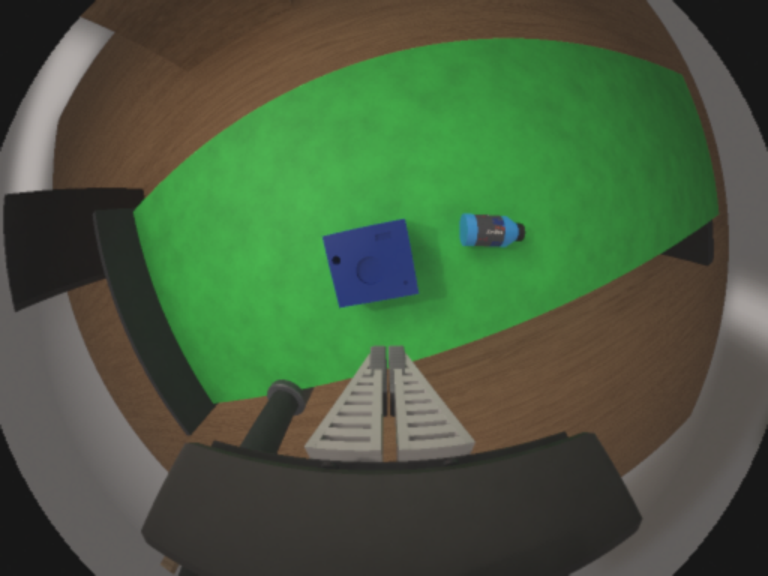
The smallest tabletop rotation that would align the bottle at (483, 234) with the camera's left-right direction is 2°.
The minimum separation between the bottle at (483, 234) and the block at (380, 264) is 83 millimeters.
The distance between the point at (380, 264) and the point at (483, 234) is 158 millimeters.
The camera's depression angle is 75°.
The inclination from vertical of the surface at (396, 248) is 90°.
